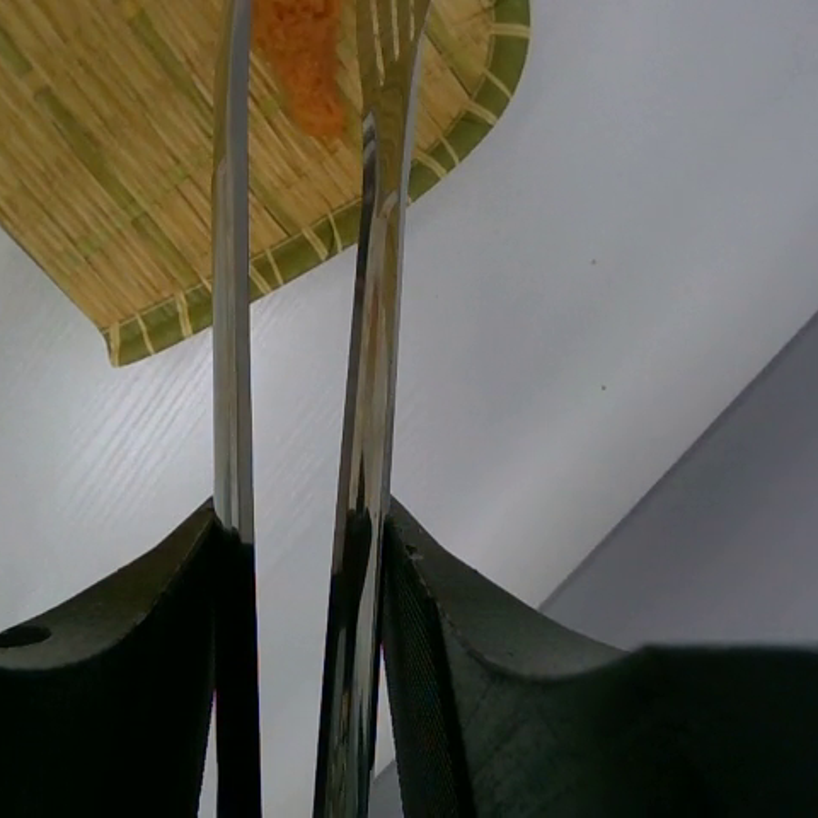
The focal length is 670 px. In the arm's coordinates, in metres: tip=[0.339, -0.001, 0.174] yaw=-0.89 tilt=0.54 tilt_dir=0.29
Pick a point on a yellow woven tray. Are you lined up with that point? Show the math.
Yellow woven tray: pixel (67, 109)
Where the gripper would land: (223, 337)
Offset right in the picture ≈ -0.053 m
Offset up in the picture ≈ 0.087 m
Picture right, in the arm's axes = (cos(yaw), sin(yaw)) = (cos(-0.89), sin(-0.89)) = (0.629, -0.777)
Picture up, in the arm's axes = (-sin(yaw), cos(yaw)) = (0.777, 0.629)
Move = offset right × picture right + offset up × picture up = -0.053 × (0.629, -0.777) + 0.087 × (0.777, 0.629) = (0.034, 0.096) m
Goal = tip + move = (0.339, -0.001) + (0.034, 0.096) = (0.373, 0.095) m
Distance to move = √(0.034² + 0.096²) = 0.102 m
Lined up (within 0.02 m)? 0.102 ≥ 0.02, so no
